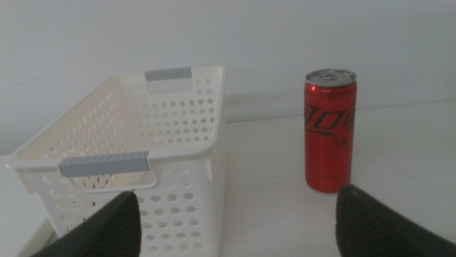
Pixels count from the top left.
Question: Length of the slim red metal can located at (329, 132)?
A) 9.7 cm B) 14.9 cm
Answer: B)

Question: Tell me if the slim red metal can located at (329, 132) would slide into a 3 cm opening without touching the sides.
A) Yes B) No
Answer: B)

Question: Which has the lower depth value, the white perforated plastic basket located at (182, 135) or the slim red metal can located at (329, 132)?
A) the slim red metal can B) the white perforated plastic basket
Answer: A)

